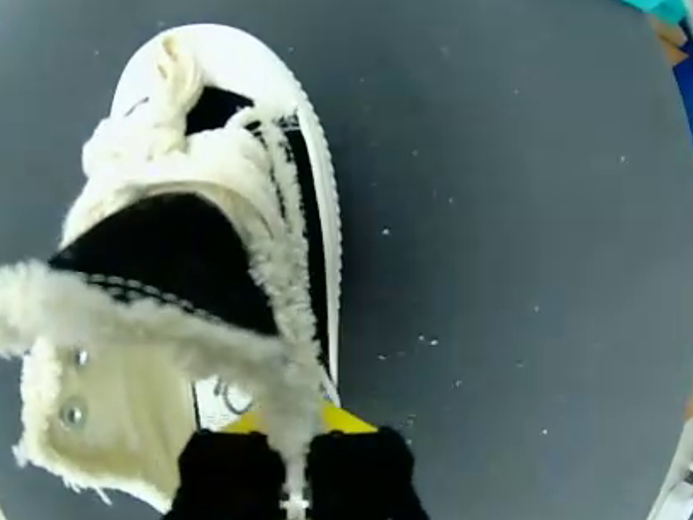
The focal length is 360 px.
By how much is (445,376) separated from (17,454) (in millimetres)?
309

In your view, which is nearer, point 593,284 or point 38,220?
point 38,220

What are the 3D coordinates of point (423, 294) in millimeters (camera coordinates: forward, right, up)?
(178, 39, -17)

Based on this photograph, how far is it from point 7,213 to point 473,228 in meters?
0.284

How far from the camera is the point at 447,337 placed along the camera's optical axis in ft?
0.590

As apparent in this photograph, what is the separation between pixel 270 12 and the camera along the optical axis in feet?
0.547

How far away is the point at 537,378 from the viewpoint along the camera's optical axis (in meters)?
0.188

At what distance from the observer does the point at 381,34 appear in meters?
0.174

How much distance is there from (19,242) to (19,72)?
0.432 feet

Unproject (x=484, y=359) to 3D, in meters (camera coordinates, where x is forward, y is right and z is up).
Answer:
(0.183, 0.078, -0.054)

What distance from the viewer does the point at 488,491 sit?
187 millimetres

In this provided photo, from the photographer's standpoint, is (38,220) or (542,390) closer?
(38,220)

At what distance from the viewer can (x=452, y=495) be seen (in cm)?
18.4

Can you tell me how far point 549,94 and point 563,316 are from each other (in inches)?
5.47

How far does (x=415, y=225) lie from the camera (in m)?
0.177

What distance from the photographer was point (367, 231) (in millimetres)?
174

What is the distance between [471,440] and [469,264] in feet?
0.342

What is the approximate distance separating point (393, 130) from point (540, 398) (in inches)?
7.17

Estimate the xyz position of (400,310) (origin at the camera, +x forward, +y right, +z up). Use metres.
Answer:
(0.177, 0.027, -0.025)

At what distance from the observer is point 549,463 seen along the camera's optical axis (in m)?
0.193
